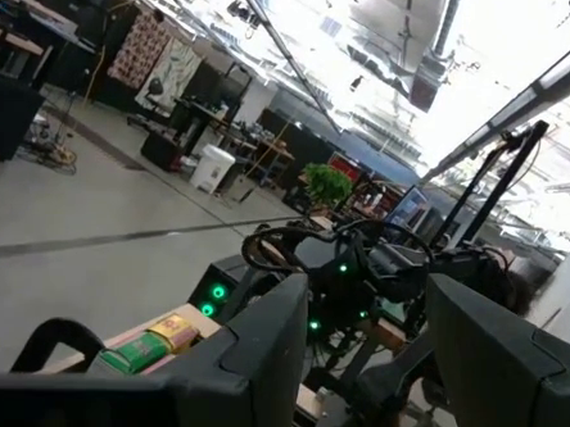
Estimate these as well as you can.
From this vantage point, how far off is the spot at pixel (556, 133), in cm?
around 407.0 centimetres
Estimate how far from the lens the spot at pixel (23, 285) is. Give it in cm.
around 216.8 centimetres
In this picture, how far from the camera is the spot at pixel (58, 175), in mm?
around 3619 millimetres
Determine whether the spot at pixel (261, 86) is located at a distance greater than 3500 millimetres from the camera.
yes
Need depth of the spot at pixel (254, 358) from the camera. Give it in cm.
around 6.4 centimetres
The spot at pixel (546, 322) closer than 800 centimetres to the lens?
yes
